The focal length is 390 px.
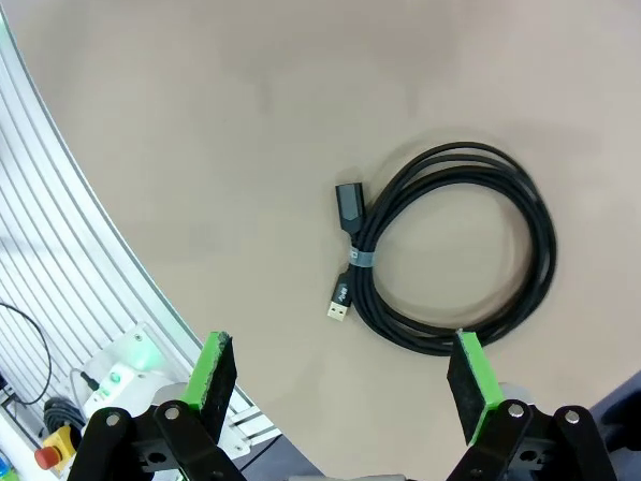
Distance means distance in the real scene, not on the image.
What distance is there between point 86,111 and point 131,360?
0.345m

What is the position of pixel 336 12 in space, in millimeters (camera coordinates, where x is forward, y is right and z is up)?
(235, 10, 155)

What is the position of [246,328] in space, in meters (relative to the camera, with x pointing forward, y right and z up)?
(0.297, -0.058, -0.068)

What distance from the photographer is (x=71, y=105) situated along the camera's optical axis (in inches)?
10.32

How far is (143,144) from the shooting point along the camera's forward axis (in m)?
0.267

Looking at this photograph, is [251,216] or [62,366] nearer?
[251,216]

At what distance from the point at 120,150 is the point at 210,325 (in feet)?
0.510

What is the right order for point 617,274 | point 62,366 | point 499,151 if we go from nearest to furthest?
point 499,151
point 617,274
point 62,366

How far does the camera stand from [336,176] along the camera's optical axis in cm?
26.3

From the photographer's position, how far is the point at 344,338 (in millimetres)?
292

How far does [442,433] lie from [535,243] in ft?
0.613

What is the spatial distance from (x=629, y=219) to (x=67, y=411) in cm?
80.3

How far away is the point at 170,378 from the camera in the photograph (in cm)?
47.3

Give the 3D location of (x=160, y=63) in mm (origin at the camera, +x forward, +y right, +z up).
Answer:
(251, -118, 130)

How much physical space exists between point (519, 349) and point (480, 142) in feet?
0.559

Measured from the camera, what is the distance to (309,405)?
1.021 feet

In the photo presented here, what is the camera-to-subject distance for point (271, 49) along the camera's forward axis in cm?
24.4

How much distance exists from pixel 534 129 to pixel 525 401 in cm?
21.4

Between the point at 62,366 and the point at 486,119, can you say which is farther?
the point at 62,366

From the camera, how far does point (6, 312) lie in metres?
0.502

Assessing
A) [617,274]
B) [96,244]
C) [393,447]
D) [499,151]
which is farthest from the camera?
[96,244]

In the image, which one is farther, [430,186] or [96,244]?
[96,244]

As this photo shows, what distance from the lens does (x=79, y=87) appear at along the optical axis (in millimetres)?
258
